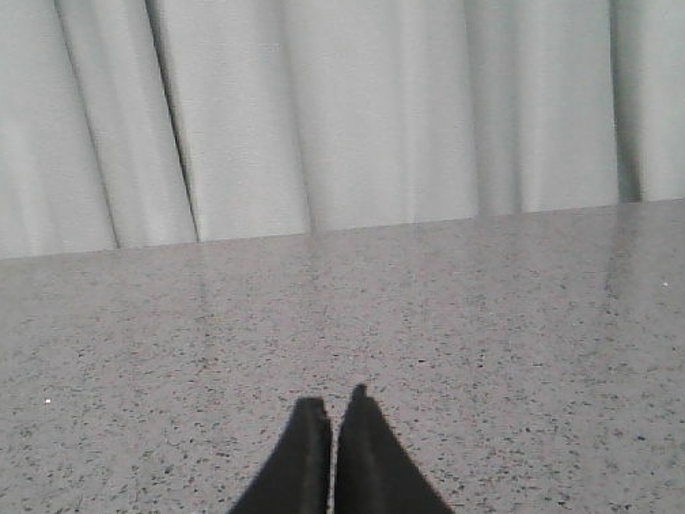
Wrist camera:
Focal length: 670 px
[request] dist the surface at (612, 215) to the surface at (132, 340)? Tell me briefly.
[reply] Close to 0.424 metres.
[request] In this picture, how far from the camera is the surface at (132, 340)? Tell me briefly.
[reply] About 0.420 metres from the camera.
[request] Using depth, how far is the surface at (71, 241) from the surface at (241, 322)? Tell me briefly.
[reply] About 0.253 metres, straight-line.
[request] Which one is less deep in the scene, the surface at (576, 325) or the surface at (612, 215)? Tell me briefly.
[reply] The surface at (576, 325).
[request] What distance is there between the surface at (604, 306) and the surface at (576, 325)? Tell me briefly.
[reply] Roughly 0.036 metres in a straight line.
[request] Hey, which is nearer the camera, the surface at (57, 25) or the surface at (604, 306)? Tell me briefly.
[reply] Going with the surface at (604, 306).
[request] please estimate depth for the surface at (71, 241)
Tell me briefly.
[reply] Close to 0.604 metres.
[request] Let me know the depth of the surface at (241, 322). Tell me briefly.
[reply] Looks like 0.434 metres.
